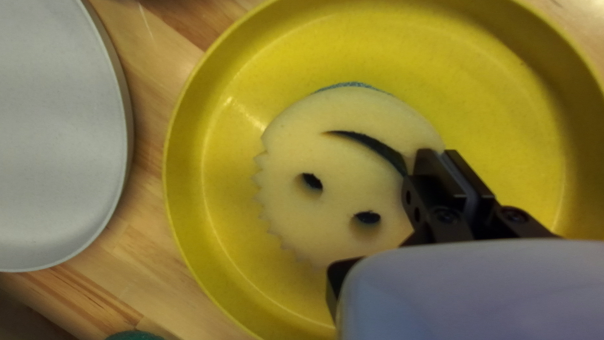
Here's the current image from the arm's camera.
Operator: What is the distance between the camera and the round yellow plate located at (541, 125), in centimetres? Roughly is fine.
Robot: 18
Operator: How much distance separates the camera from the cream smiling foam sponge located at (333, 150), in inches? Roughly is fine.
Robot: 6
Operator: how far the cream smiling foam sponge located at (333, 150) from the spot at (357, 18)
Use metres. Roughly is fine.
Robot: 0.08
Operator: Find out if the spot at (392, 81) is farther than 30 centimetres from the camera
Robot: No
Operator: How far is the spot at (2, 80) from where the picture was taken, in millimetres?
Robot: 223
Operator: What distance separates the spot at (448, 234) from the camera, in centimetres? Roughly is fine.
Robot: 10
